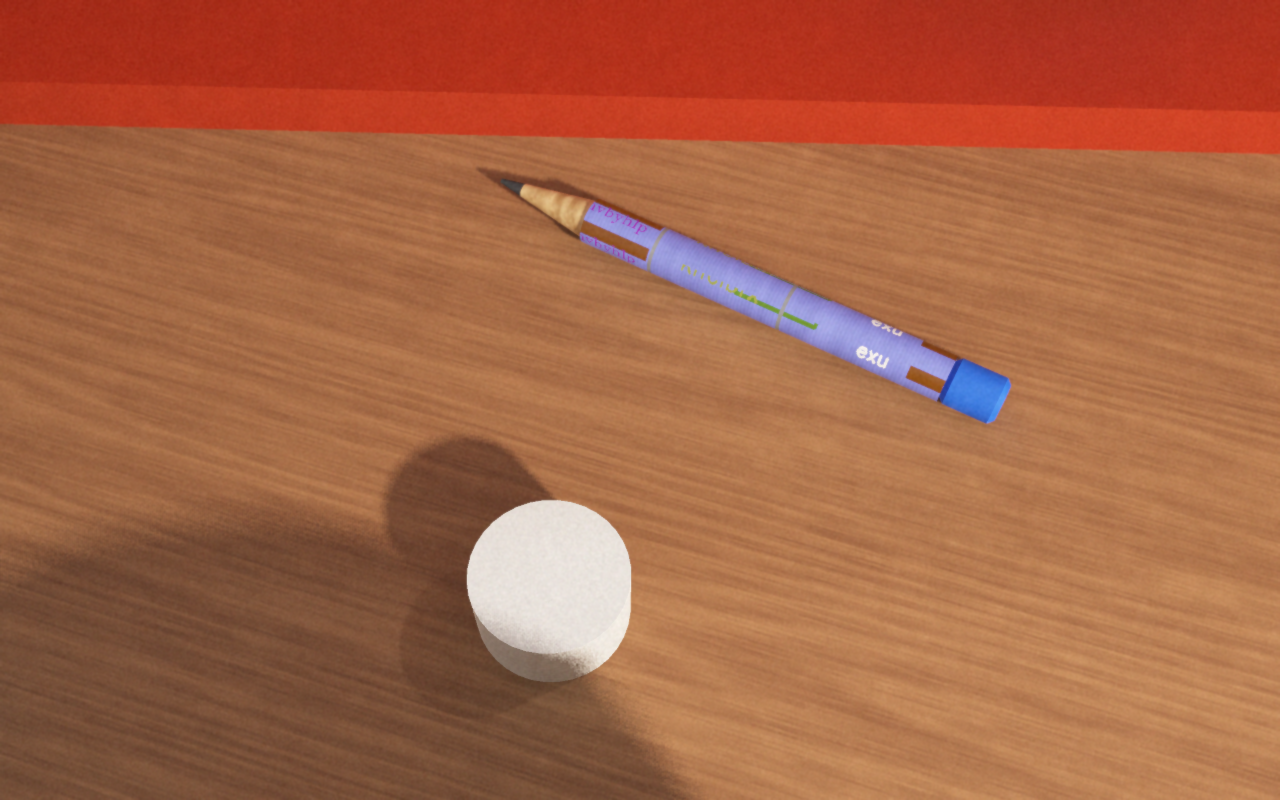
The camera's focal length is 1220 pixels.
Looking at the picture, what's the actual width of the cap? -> 2.4 cm
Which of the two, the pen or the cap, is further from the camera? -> The pen
